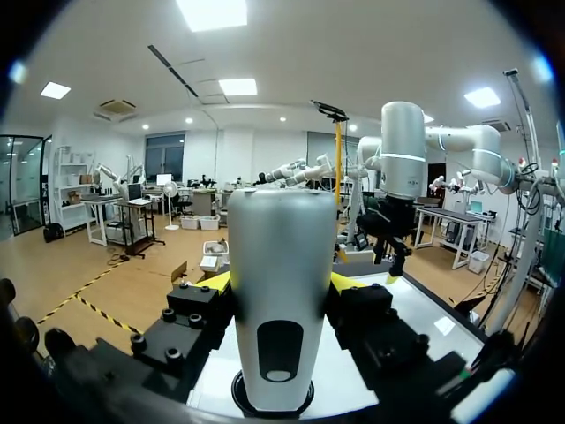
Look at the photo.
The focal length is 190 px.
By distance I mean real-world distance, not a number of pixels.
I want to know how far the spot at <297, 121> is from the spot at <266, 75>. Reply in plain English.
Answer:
~6.8 ft
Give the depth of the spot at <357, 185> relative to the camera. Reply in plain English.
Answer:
6.7 ft from the camera.
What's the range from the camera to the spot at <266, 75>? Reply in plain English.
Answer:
The depth is 7.5 ft.
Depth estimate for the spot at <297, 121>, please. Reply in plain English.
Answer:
Close to 13.9 ft.
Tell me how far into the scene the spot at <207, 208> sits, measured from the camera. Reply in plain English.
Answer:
It's 12.6 ft away.
